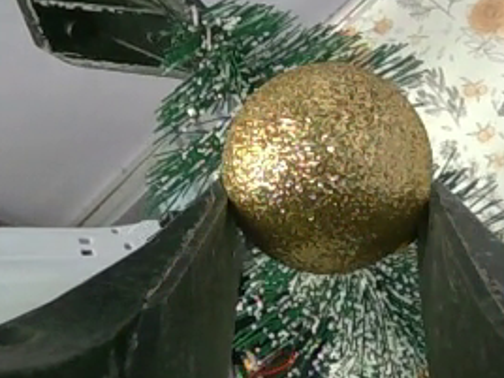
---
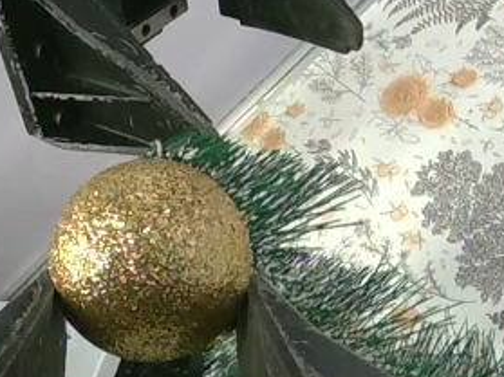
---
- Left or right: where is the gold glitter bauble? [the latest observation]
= left
